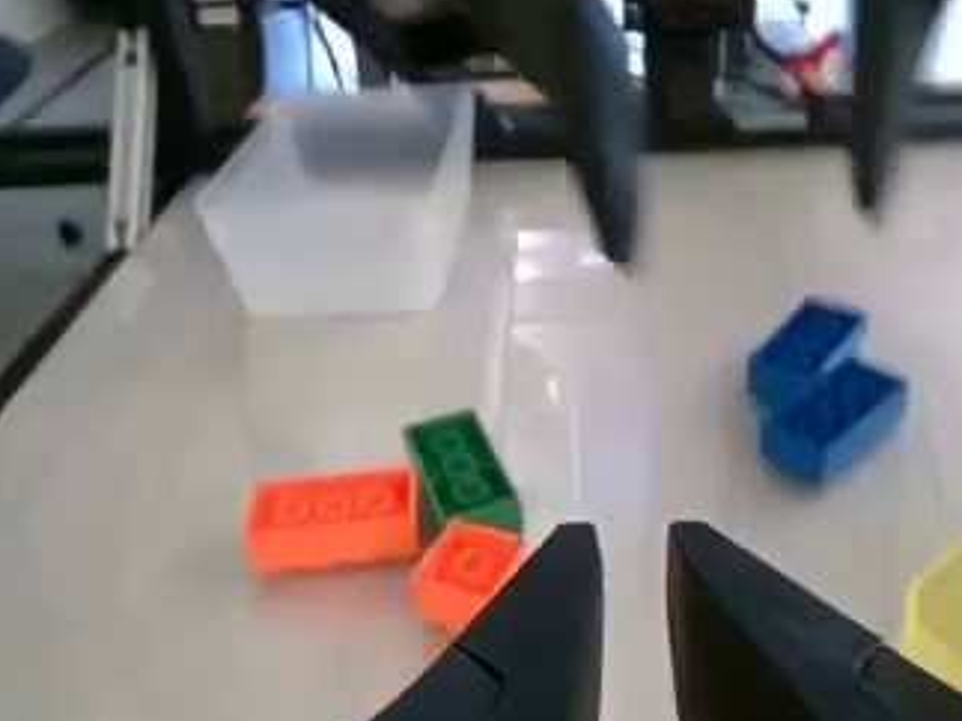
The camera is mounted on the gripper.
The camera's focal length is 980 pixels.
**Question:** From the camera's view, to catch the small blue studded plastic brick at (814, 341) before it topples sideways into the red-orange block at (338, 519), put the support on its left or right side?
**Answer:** left

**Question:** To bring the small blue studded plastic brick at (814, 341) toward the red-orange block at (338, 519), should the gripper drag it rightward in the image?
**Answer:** no

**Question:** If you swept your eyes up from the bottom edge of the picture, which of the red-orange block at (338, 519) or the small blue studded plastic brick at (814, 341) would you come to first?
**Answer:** the red-orange block

